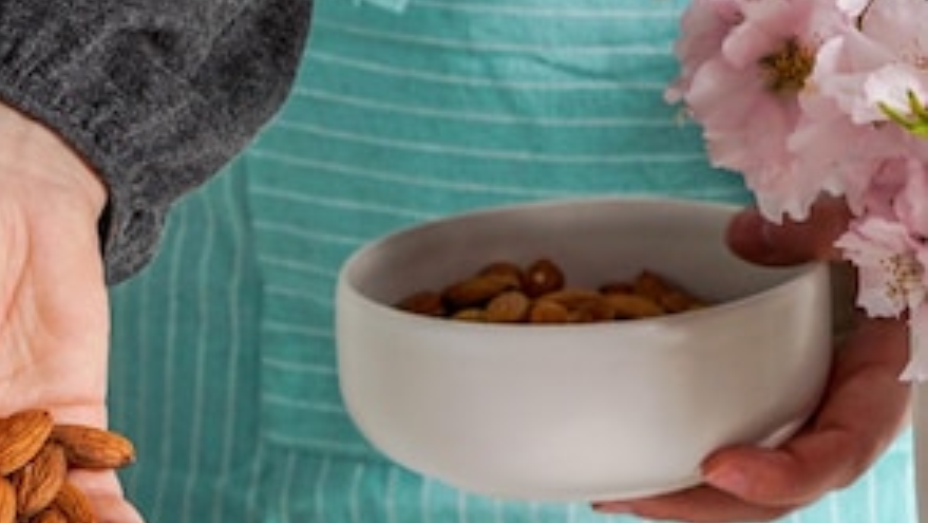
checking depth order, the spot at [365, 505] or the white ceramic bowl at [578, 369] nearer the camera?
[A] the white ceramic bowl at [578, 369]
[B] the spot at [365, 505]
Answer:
A
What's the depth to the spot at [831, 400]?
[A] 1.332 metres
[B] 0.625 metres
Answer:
A
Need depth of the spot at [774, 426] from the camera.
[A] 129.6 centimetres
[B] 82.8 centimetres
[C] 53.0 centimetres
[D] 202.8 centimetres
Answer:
A
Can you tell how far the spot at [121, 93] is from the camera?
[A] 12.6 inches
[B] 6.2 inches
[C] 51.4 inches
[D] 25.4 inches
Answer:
C
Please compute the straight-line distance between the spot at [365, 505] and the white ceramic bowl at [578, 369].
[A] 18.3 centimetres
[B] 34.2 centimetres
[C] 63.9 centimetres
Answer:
B
